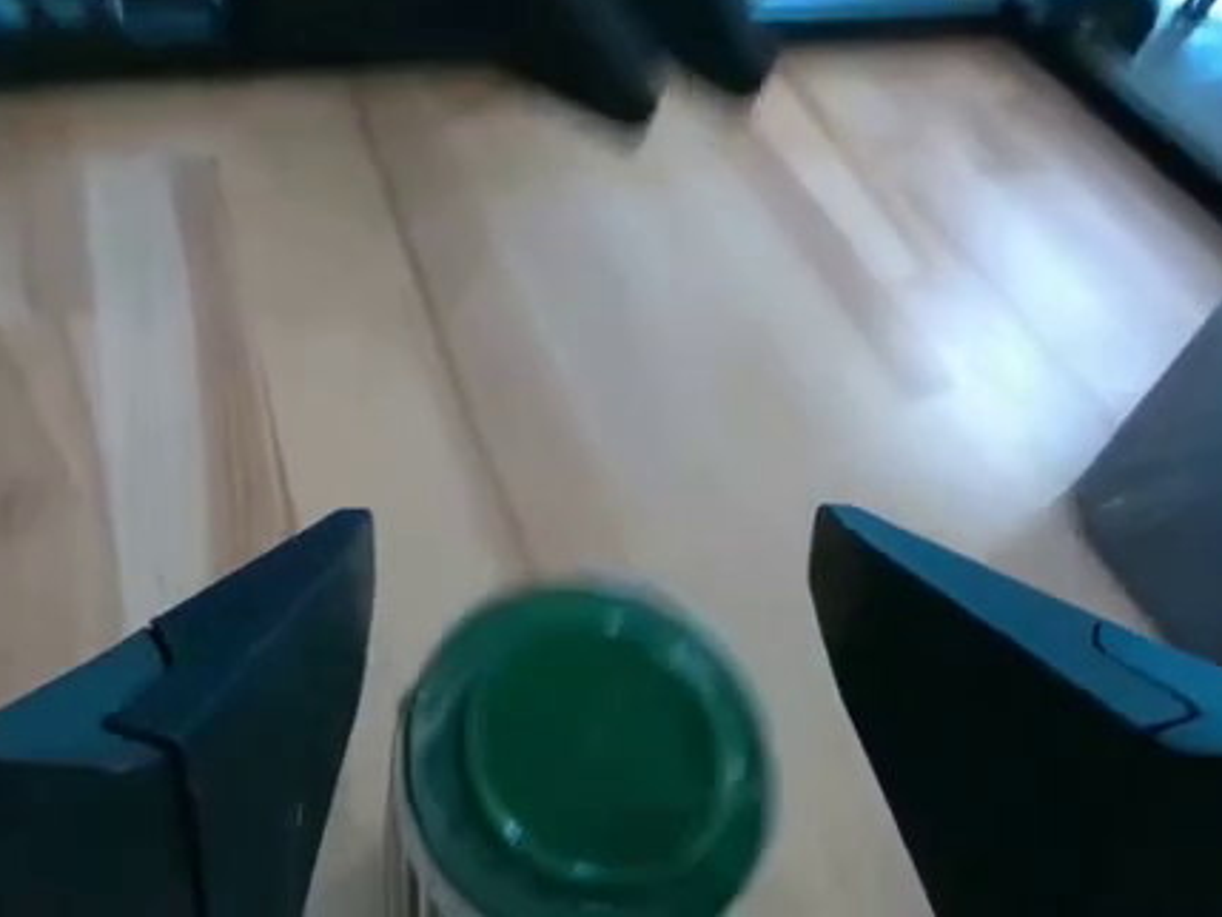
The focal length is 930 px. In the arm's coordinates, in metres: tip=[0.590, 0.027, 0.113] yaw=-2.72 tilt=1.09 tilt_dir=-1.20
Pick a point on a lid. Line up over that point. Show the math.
Lid: at (588, 730)
Where the gripper would land: (598, 613)
Error right in the image ~ -0.002 m
Error up in the image ~ -0.015 m
Image right, in the arm's axes = (cos(yaw), sin(yaw)) = (cos(-2.72), sin(-2.72)) = (-0.912, -0.409)
Image up, in the arm's axes = (-sin(yaw), cos(yaw)) = (0.409, -0.912)
Move = error right * image right + error up * image up = -0.002 * (-0.912, -0.409) + (-0.015) * (0.409, -0.912) = (-0.004, 0.014) m
New position = tip + move = (0.590, 0.027) + (-0.004, 0.014) = (0.586, 0.041) m
Distance to move = sqrt((-0.004)**2 + 0.014**2) = 0.015 m
Lined up already (within 0.02 m)? 0.015 < 0.02, so yes
